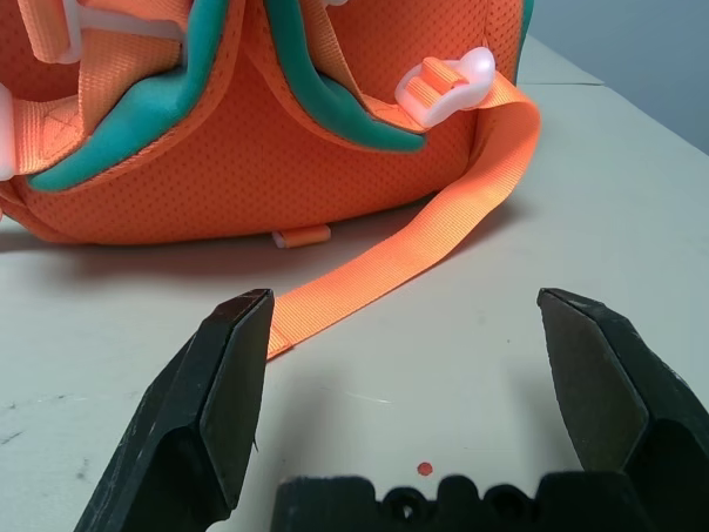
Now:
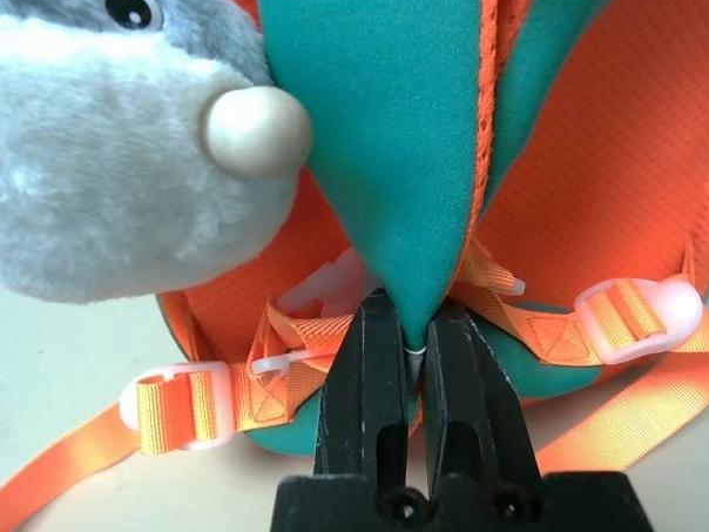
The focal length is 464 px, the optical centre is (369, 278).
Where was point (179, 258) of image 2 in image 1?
out of view
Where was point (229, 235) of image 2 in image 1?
out of view
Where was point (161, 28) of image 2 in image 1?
out of view
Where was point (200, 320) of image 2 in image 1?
out of view
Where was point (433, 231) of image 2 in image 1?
out of view
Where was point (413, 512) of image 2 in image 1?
on the gripper
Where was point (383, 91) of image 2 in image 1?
out of view
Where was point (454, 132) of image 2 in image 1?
out of view
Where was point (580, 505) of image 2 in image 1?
on the gripper
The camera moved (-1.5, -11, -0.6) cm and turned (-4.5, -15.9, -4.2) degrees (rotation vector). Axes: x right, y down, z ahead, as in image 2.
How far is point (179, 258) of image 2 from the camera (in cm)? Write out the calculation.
In image 1: out of view, so can't triangulate
Depth ≈ 9.0 cm
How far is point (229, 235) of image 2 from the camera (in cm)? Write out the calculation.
In image 1: out of view, so can't triangulate
Depth ≈ 9.0 cm
